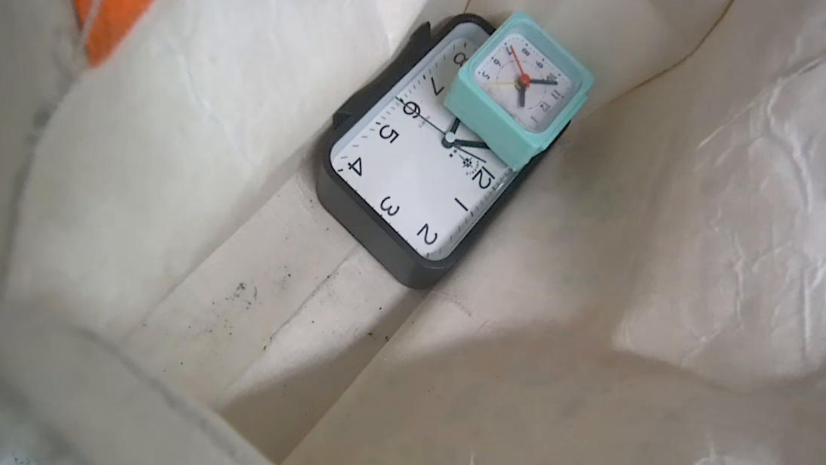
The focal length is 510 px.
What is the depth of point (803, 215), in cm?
17.2
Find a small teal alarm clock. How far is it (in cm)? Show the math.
Location: (519, 88)
Edge pixels: (477, 135), (560, 46)
Span in the image = sqrt((560 - 477)^2 + (135 - 46)^2) = 122 px
True span ≈ 6.4 cm
Distance from the camera = focal length * true span / span in the image = 510 * 6.4 / 122 = 26.8 cm
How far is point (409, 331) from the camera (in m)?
0.29
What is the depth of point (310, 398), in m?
0.28
